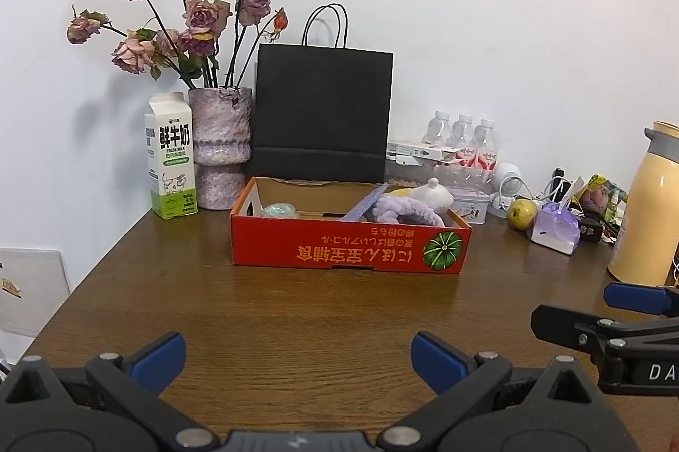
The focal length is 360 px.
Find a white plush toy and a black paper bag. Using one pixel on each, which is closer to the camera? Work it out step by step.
White plush toy: at (434, 195), depth ≈ 47.7 cm
Black paper bag: at (323, 114), depth ≈ 63.2 cm
Depths: 47.7 < 63.2
Closer: white plush toy
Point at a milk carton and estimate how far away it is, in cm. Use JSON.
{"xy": [171, 157], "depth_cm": 60.5}
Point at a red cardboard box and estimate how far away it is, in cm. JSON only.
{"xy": [348, 249], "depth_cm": 46.6}
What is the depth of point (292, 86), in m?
0.61
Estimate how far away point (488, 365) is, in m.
0.09
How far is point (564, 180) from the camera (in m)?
0.78
